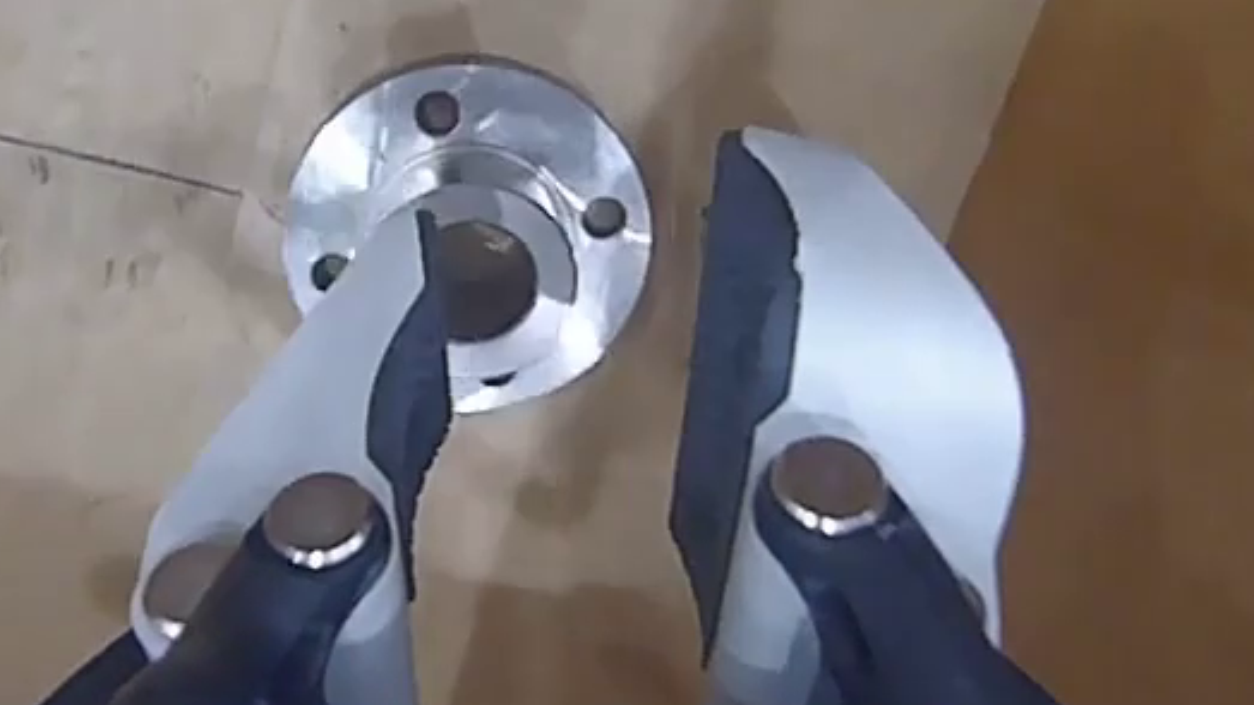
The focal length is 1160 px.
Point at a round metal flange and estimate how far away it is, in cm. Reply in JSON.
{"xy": [550, 135], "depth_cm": 17.2}
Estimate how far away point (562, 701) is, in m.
0.215
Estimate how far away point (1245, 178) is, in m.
0.134
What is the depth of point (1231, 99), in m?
0.139
